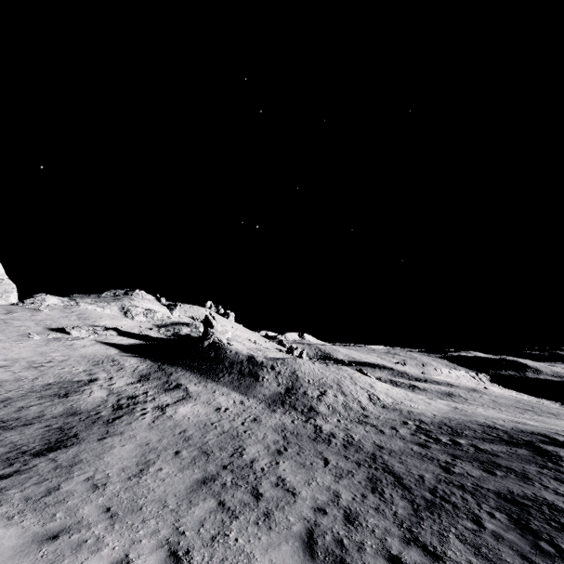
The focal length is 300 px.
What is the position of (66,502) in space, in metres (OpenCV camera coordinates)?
(-5.72, 5.88, 7.78)

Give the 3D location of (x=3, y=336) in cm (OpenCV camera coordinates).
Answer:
(-2473, 501, 2632)

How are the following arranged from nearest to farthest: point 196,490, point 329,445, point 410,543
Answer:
point 410,543 → point 196,490 → point 329,445

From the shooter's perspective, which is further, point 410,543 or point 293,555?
point 410,543

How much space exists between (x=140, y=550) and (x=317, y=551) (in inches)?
154

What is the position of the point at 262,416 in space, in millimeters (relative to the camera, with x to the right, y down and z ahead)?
(-1165, 8137, 17578)

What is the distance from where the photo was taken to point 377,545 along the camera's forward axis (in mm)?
7012

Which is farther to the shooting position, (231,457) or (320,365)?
(320,365)

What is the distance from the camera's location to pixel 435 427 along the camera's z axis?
17.6 metres

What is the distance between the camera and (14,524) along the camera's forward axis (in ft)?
21.9

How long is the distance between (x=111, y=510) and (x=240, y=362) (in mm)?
20433

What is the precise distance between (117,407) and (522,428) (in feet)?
78.1

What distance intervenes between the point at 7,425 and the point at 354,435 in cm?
1631

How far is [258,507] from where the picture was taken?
8.34 metres

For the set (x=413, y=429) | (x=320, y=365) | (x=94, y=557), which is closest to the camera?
(x=94, y=557)

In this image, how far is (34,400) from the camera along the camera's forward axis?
16532 millimetres

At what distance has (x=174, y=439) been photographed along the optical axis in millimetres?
13003

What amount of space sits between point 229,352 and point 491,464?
2312 cm

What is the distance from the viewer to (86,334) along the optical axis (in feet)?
107

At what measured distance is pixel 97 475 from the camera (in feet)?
30.7

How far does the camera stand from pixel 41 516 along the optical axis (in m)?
7.14

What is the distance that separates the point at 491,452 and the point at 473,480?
154 inches

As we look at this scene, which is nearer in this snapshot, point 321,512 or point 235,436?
point 321,512
